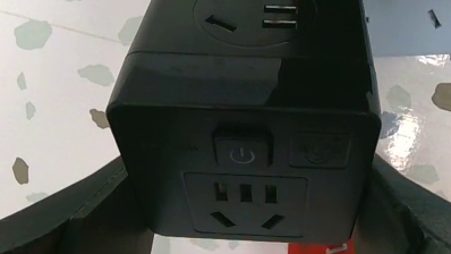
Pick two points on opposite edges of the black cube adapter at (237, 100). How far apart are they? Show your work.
Physical size ~ 5.5 cm
Edges: (113, 97), (379, 105)
Size in the image = sqrt((379 - 113)**2 + (105 - 97)**2) = 266 px
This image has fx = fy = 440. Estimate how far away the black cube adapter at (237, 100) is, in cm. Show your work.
Depth = focal length * physical size / size in the image = 440 * 5.5 / 266 = 9.1 cm
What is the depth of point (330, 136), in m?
0.09
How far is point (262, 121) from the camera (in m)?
0.09
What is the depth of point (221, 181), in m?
0.11
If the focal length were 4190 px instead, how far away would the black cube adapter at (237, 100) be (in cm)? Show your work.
Depth = focal length * physical size / size in the image = 4190 * 5.5 / 266 = 86.6 cm
